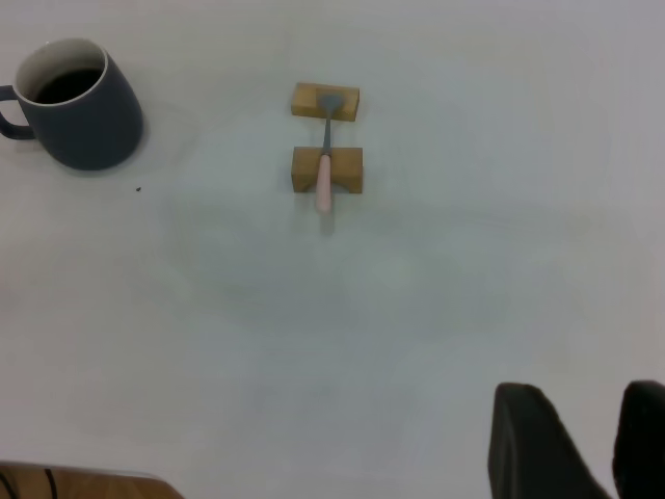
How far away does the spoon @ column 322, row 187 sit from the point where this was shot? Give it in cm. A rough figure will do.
51

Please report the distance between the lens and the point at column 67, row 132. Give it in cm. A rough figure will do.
52

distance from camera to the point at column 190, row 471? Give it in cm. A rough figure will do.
45

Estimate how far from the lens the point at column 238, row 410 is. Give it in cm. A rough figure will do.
47

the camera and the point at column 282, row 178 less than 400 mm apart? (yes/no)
no

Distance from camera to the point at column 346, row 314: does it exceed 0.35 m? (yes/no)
yes

